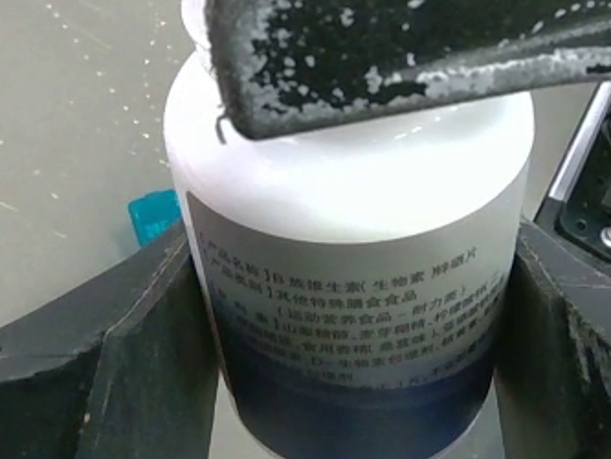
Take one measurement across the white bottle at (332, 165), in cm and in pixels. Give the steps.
Real span ~ 4.4 cm
Edge pixels: (172, 161), (526, 171)
Span in the image = sqrt((526 - 172)**2 + (171 - 161)**2) = 354 px
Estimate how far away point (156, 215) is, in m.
0.395
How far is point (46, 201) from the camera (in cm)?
41.1
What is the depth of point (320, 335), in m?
0.093
